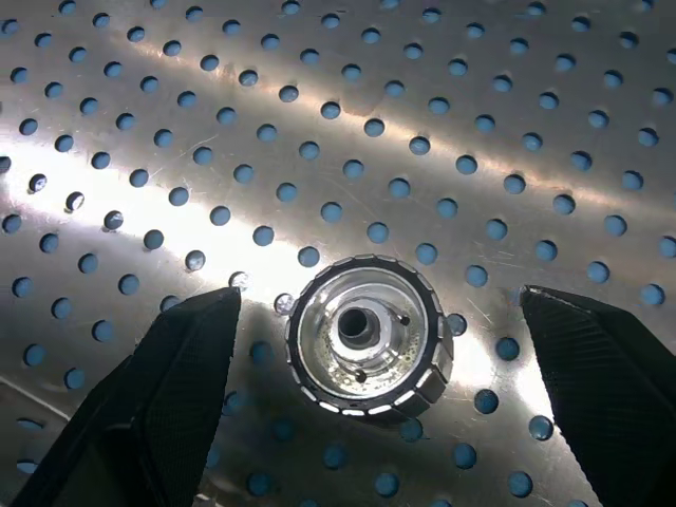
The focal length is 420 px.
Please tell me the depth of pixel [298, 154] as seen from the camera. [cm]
Looks like 14.4 centimeters.
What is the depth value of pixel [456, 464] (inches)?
Maybe 4.6 inches.
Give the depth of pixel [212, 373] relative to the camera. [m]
It's roughly 0.083 meters from the lens.
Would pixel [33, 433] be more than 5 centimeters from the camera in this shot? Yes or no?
Yes.
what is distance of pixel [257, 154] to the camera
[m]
About 0.144 meters.
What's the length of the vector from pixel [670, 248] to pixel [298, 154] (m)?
Straight line: 0.123 meters.
